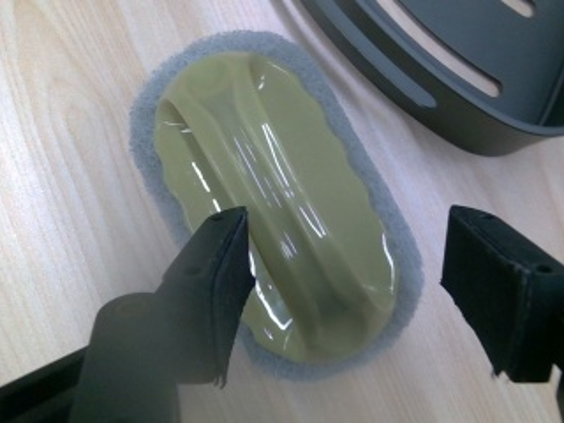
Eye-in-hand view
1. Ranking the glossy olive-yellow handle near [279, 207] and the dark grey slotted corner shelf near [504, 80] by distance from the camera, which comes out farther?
dark grey slotted corner shelf
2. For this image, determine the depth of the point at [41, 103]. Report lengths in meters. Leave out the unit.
0.169
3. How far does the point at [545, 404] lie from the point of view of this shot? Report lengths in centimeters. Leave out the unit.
16.1
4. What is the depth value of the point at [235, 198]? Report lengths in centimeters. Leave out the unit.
11.2
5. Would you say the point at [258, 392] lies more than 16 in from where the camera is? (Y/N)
N
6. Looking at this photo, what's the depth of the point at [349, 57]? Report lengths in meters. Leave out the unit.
0.162
